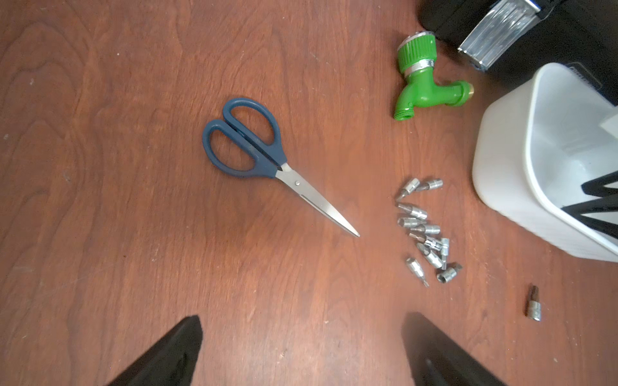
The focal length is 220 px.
How far left or right should I steer the arm to line up with the white storage box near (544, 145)?
A. right: 0.343 m
B. left: 0.343 m
A. right: 0.343 m
How far left or right should I steer the arm to line up with the green tap fitting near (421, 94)?
A. left: 0.127 m
B. right: 0.127 m
B. right: 0.127 m
How deep is the white storage box relative to the fingertips, in the gripper's pointing direction?
A. 0.801 m
B. 0.245 m
C. 0.443 m
D. 0.136 m
B. 0.245 m
How far ahead of the fingertips, along the gripper's axis, is the green tap fitting?
A. 0.194 m
B. 0.088 m
C. 0.131 m
D. 0.059 m
A. 0.194 m
